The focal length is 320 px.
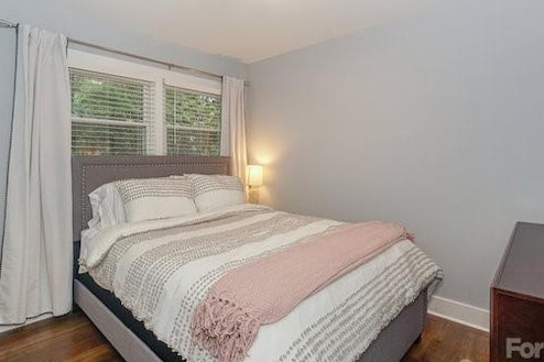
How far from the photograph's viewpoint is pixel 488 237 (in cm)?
232

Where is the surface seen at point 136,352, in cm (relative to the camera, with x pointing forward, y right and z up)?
(166, -69, -87)

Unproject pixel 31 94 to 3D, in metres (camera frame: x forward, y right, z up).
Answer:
(2.20, -1.68, 0.61)

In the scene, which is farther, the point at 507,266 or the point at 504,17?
the point at 504,17

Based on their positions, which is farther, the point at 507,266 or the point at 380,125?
the point at 380,125

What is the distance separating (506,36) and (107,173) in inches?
123

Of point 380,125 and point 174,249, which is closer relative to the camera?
point 174,249

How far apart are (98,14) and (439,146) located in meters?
2.88

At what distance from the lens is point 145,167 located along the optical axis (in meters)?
2.88

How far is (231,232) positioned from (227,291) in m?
0.86

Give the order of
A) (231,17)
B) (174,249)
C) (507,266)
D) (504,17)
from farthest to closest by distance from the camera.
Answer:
(231,17)
(504,17)
(174,249)
(507,266)

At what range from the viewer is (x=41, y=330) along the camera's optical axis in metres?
2.24

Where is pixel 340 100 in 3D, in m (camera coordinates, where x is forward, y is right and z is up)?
(3.02, 0.65, 0.76)

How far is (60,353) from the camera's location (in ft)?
6.57

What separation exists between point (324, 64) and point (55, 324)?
10.2 feet

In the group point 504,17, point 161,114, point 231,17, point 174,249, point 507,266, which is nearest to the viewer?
point 507,266

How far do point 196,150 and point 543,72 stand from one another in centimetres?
294

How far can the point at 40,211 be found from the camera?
2286mm

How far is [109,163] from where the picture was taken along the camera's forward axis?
2.66m

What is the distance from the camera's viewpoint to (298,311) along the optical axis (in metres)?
1.22

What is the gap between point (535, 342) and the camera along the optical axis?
3.42 feet

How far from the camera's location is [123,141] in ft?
9.45

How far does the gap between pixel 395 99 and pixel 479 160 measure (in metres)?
0.78
